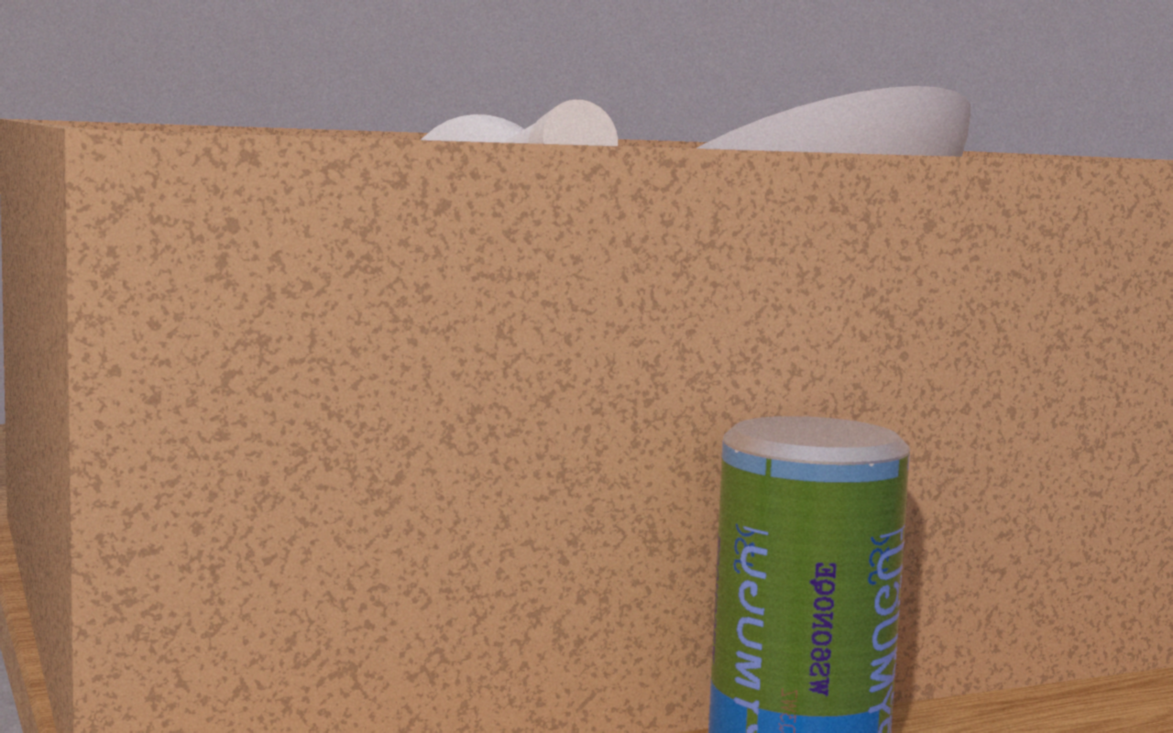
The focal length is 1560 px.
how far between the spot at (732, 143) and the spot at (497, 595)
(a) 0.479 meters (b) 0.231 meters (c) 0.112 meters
(b)

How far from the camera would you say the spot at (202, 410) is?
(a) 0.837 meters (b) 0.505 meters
(b)

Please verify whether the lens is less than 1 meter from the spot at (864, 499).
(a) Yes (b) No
(a)

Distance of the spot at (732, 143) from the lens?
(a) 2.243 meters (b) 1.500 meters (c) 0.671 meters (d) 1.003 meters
(c)

